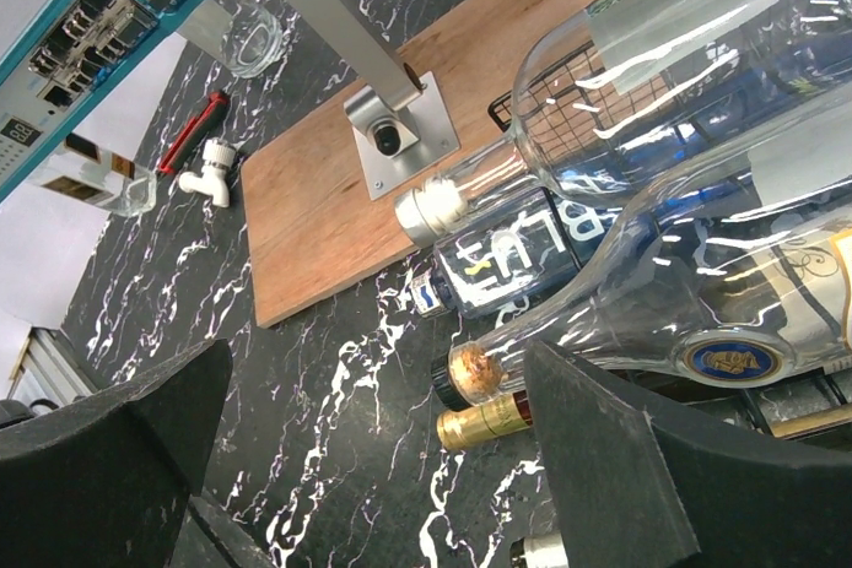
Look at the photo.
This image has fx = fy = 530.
Q1. Distance from the jaw tips to the wine bottle seen at column 738, row 285 along the approach axis? Reply in plain English.
A1. The along-axis distance from the fingertips to the wine bottle seen at column 738, row 285 works out to 2.9 cm.

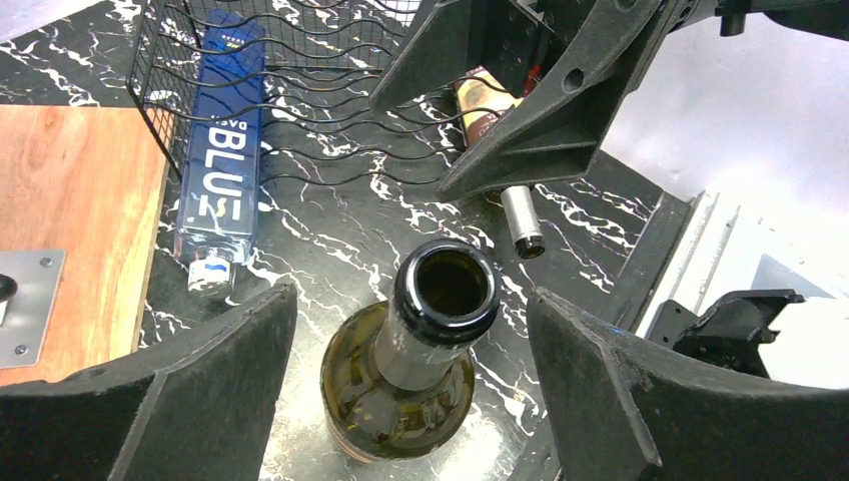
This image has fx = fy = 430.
Q2. Distance from the jaw tips to the brown wooden board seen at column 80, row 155 along the approach axis? Reply in plain English.
A2. The along-axis distance from the fingertips to the brown wooden board works out to 25.3 cm.

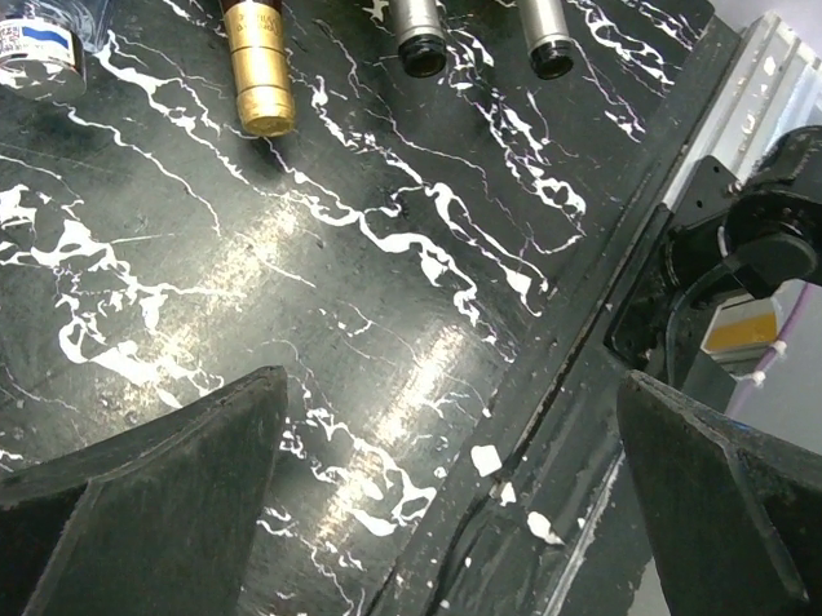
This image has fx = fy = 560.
Q3. Distance from the jaw tips to the gold cap seen at column 257, row 52 along the approach axis? Reply in plain English.
A3. The along-axis distance from the fingertips to the gold cap seen at column 257, row 52 works out to 20.8 cm.

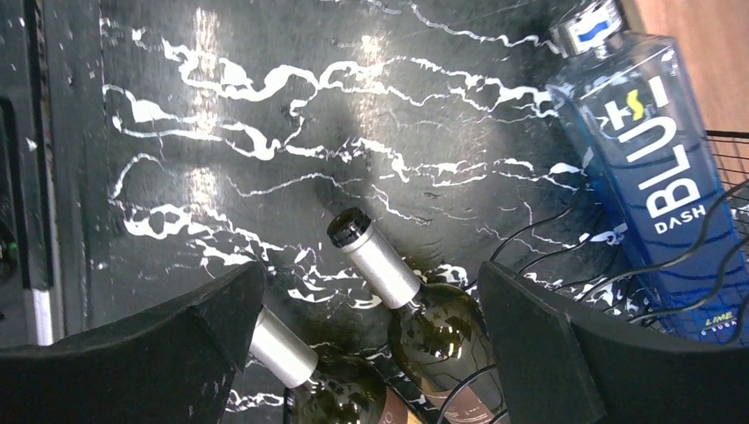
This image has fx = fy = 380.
Q4. Distance from the jaw tips to the wine bottle seen at column 438, row 340 along the approach axis? Reply in plain English.
A4. The along-axis distance from the fingertips to the wine bottle seen at column 438, row 340 works out to 1.9 cm.

